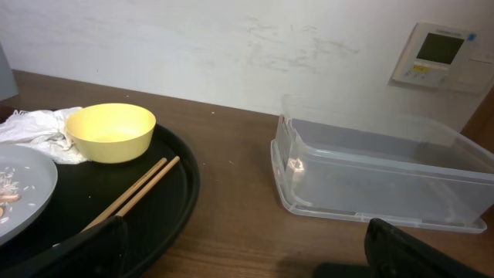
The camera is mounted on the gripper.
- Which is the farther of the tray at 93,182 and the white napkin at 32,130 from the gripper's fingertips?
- The white napkin.
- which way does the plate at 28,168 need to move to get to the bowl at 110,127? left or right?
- Right.
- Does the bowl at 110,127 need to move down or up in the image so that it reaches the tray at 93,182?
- Down.
